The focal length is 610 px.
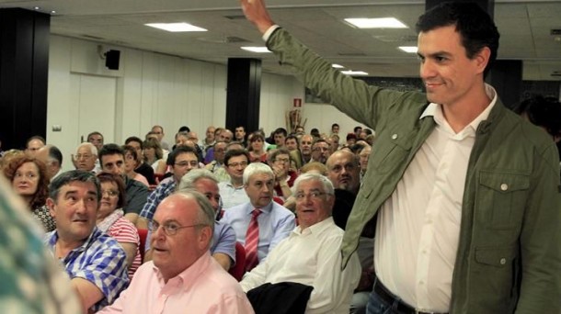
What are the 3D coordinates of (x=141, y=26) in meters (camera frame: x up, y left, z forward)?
(1.98, 2.10, 9.14)

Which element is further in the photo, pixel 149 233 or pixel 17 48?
pixel 17 48

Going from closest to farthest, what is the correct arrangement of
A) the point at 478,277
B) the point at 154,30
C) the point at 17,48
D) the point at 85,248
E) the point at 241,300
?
the point at 478,277 → the point at 241,300 → the point at 85,248 → the point at 17,48 → the point at 154,30

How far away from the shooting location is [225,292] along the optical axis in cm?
205

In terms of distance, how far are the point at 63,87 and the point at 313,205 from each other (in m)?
9.08

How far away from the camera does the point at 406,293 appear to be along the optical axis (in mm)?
1509

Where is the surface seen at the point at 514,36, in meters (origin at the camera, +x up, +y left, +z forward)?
(1.71, -3.31, 8.55)

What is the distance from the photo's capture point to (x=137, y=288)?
2.26 metres

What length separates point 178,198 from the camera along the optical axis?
2.39 meters

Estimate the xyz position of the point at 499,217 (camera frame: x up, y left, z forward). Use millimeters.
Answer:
(-135, -491, 1354)

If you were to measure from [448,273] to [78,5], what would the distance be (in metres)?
6.65

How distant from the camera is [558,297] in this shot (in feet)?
4.50

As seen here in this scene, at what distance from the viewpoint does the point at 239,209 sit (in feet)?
13.6

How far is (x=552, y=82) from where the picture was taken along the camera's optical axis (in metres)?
16.7

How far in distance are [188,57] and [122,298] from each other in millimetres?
12690

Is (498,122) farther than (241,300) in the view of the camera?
No

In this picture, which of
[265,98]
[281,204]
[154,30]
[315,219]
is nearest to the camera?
[315,219]

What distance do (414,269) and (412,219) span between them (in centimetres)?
12

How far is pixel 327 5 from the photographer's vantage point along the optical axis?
641cm

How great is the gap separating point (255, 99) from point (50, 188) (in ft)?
35.4

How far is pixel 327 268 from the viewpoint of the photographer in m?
2.92

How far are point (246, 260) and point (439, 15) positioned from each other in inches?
101

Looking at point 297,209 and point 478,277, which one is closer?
point 478,277
